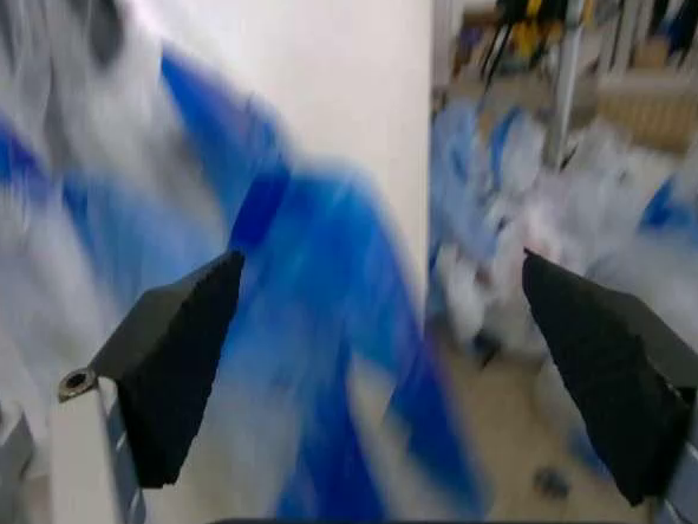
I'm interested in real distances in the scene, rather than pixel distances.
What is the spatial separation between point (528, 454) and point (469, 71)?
3.20m

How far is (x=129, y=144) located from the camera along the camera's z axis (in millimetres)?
243

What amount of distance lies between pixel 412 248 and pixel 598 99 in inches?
78.50

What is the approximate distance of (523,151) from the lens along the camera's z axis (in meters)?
0.89

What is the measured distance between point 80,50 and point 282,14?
0.19 m

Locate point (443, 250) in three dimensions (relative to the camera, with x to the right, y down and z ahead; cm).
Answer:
(20.3, -1.9, 81.9)

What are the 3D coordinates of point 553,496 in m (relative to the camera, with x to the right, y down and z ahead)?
(0.320, 0.274, 0.592)

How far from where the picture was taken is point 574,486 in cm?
60.3

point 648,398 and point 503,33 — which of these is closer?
point 648,398

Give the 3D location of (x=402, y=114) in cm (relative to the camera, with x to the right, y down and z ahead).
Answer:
(7.8, -16.0, 55.9)

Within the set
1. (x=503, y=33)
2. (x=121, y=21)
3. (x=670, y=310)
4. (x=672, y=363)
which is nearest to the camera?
(x=672, y=363)

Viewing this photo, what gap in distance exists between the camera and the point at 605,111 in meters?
2.04

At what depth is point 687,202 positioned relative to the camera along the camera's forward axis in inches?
27.99

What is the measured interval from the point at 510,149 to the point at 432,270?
29.9 cm

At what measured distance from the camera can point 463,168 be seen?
3.232 ft

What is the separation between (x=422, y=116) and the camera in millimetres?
605

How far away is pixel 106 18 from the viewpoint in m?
0.22

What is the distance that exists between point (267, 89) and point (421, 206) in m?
0.35

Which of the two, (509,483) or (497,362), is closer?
(509,483)

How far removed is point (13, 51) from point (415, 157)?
49.9 cm

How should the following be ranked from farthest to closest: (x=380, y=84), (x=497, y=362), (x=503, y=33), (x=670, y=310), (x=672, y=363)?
(x=503, y=33), (x=497, y=362), (x=670, y=310), (x=380, y=84), (x=672, y=363)

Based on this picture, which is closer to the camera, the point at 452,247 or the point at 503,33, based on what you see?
the point at 452,247

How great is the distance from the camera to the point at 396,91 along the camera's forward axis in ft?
1.77
